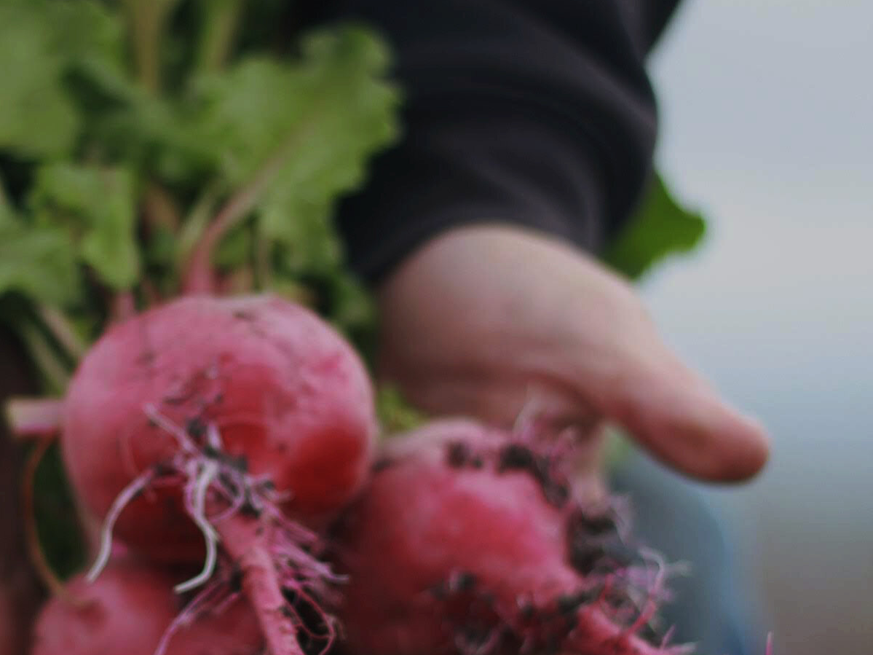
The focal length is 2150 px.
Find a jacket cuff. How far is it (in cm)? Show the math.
Pixel: (483, 189)
Endpoints: (340, 211), (645, 173)
Span in pixels = √((645 − 340)² + (211 − 173)²) = 307 px
Real span ≈ 9.1 cm
Distance from the camera = focal length × real span ÷ span in pixels = 2150 × 9.1 ÷ 307 = 63.7 cm
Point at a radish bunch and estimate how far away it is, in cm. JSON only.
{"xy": [217, 634], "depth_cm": 55.2}
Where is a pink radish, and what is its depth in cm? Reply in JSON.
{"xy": [251, 498], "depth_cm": 52.9}
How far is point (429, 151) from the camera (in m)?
0.638
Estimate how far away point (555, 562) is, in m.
0.566
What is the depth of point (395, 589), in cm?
56.3
